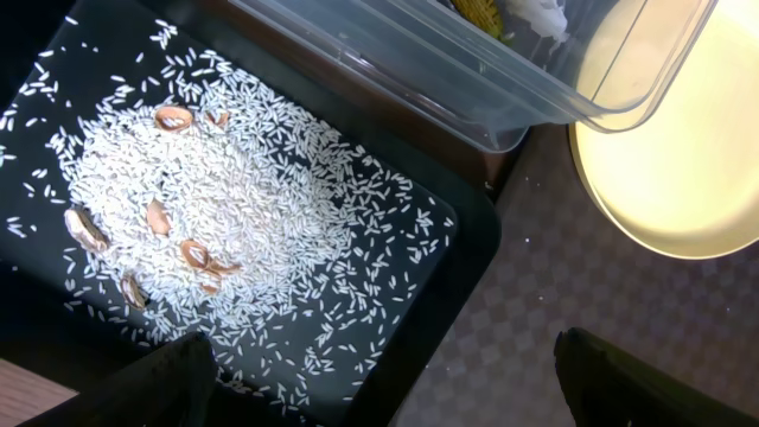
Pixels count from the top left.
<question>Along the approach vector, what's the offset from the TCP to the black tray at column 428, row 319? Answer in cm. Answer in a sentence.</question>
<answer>Looking down the gripper's axis, the fingertips are behind the black tray at column 428, row 319 by 11.2 cm.</answer>
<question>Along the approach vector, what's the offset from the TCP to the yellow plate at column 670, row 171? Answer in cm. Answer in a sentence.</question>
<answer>Looking down the gripper's axis, the fingertips are behind the yellow plate at column 670, row 171 by 18.0 cm.</answer>
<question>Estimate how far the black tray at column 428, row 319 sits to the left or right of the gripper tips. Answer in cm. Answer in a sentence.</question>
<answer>The arm's lateral step to align the jaws with the black tray at column 428, row 319 is 2.9 cm to the right.</answer>
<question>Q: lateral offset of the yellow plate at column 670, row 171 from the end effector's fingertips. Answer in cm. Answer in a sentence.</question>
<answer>The left/right gap between the gripper fingers and the yellow plate at column 670, row 171 measures 19.9 cm to the right.</answer>
